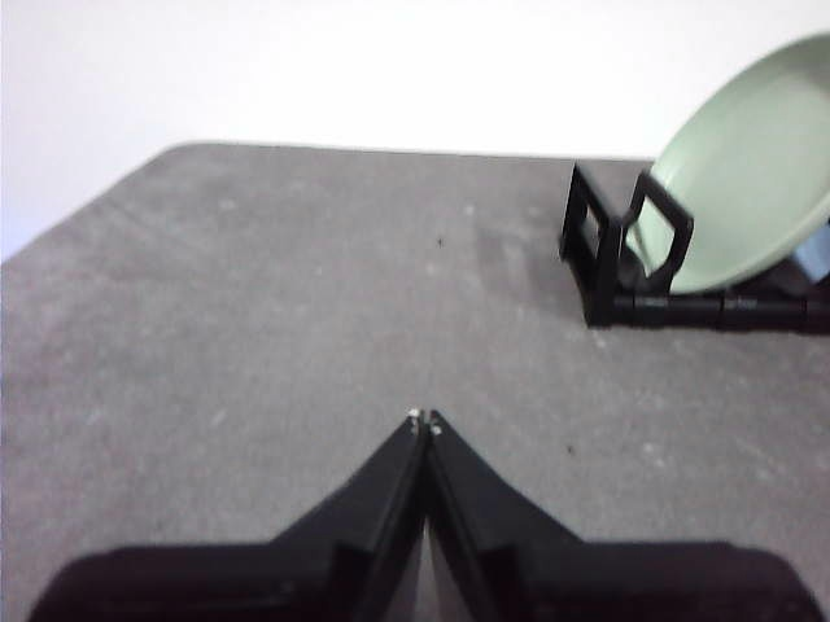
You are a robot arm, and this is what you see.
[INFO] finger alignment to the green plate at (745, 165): 23.5 centimeters to the right; 2.1 centimeters up.
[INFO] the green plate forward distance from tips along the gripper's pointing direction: 33.0 centimeters.
